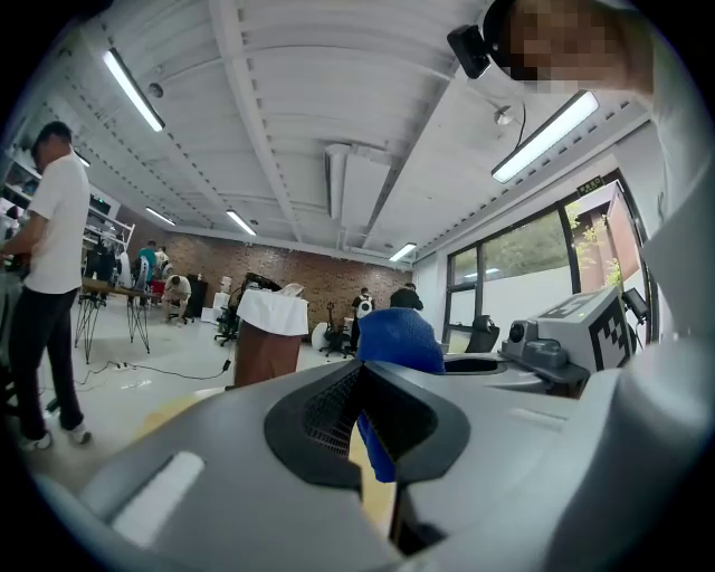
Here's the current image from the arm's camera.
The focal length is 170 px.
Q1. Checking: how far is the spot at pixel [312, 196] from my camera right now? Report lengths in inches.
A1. ~112.5 in.

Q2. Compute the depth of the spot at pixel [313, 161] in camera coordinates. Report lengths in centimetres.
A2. ~204.6 cm.

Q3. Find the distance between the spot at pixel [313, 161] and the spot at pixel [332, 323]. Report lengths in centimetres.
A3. ~335.9 cm.

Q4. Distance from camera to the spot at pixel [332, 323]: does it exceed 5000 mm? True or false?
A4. False.

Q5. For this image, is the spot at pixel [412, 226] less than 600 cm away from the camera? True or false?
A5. True.

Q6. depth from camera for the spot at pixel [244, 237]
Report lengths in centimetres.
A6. ~434.5 cm.

